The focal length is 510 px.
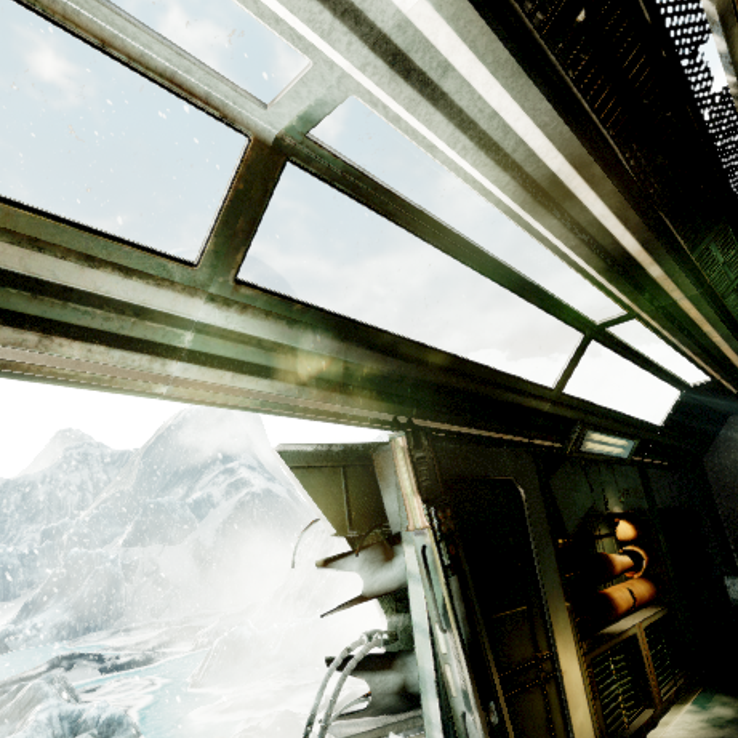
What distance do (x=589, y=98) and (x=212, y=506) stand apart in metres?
56.3

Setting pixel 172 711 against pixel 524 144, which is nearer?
pixel 524 144

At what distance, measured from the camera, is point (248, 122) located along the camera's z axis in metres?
2.08

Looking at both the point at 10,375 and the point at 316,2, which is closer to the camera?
the point at 316,2

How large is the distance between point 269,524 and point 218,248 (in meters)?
50.1

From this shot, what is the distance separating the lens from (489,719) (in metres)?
3.09

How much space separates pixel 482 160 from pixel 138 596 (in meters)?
47.0

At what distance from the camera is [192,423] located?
72.2 meters

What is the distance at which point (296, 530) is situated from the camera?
5060 centimetres

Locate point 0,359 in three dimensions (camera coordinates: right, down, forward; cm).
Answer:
(-138, -4, 197)

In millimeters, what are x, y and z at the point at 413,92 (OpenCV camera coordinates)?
(182, -1118, 2023)

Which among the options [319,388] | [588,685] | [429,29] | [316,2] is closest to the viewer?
[316,2]

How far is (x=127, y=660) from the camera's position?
20.7m

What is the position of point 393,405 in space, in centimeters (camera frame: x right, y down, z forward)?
(16, 24, 346)

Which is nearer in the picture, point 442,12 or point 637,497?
point 442,12

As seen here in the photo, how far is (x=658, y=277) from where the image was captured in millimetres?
3809

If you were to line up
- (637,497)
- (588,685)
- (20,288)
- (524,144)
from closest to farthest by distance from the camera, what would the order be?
(20,288) < (524,144) < (588,685) < (637,497)

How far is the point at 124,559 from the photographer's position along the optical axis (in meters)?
44.8

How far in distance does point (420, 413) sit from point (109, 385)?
2084mm

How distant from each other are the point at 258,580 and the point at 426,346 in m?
45.9

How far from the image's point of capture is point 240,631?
54.5 ft

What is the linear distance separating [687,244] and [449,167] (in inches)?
85.3

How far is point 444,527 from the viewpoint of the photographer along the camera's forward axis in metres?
3.29
